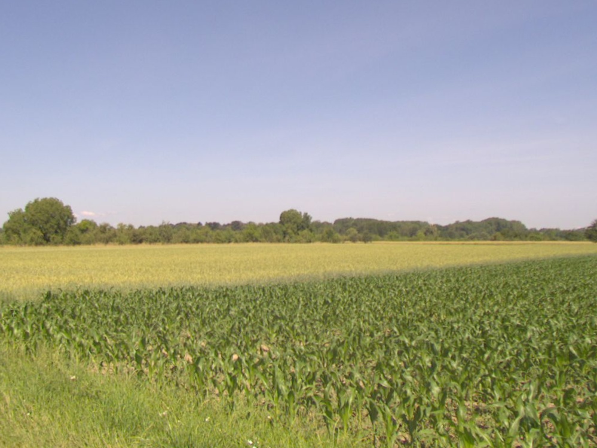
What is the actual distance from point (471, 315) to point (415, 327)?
341cm

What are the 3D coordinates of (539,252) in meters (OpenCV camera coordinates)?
(28.19, 3.30, 74.64)

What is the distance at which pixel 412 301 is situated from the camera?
61.0ft

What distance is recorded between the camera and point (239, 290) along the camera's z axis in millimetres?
20579

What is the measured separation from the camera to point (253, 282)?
85.2 feet

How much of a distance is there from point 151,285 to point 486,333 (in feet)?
43.7

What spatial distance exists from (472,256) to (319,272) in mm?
29772

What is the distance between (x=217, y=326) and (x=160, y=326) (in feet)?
5.23

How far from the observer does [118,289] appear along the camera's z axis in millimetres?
19810

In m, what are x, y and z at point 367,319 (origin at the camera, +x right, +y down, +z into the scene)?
(1.46, 1.99, 13.10)

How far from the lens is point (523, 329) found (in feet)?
39.5

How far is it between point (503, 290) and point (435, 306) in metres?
6.74

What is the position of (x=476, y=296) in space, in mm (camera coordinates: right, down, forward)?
(5478, 2201, 19426)

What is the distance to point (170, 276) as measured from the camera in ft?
80.0

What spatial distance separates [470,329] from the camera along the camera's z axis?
1156 centimetres

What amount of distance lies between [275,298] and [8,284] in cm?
842

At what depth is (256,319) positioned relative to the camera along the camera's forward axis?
1362 centimetres

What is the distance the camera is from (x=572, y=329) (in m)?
11.8
